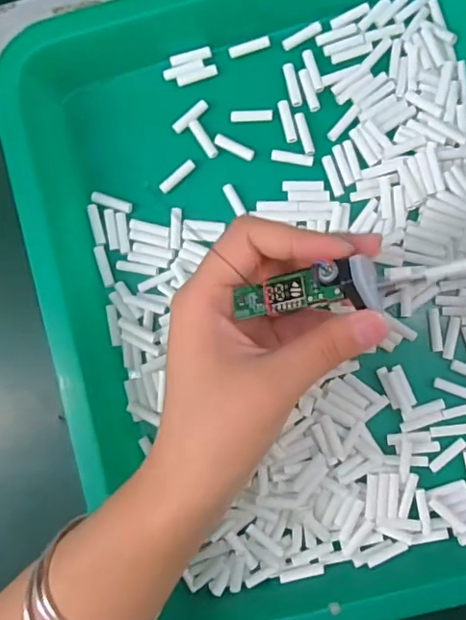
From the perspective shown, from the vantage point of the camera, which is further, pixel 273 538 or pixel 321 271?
pixel 273 538

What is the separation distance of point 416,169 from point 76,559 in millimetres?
242

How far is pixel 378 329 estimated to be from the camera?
195 mm

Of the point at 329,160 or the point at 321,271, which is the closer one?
the point at 321,271

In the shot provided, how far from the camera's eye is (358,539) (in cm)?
27.2

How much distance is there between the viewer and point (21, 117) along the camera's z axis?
0.963 ft

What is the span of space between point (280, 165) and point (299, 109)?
3.3 cm

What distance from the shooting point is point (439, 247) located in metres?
0.274

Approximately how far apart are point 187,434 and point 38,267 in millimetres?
131

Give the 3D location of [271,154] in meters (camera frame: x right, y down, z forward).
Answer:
(0.023, -0.085, 0.295)

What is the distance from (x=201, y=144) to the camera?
302mm

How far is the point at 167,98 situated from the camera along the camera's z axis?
307mm

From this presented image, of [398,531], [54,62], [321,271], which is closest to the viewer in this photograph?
[321,271]

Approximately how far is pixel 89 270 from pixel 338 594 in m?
0.211

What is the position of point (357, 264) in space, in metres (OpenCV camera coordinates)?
(0.044, -0.016, 0.187)

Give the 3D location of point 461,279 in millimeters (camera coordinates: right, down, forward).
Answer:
(121, -16, 274)

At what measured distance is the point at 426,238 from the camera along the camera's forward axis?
276 millimetres

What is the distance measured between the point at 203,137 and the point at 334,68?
0.081 m

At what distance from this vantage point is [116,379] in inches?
11.63

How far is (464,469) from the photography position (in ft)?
0.881

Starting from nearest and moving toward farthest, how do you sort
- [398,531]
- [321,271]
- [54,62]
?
[321,271], [398,531], [54,62]

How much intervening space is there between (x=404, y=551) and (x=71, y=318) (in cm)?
20.5

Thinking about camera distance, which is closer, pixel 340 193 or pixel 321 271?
pixel 321 271
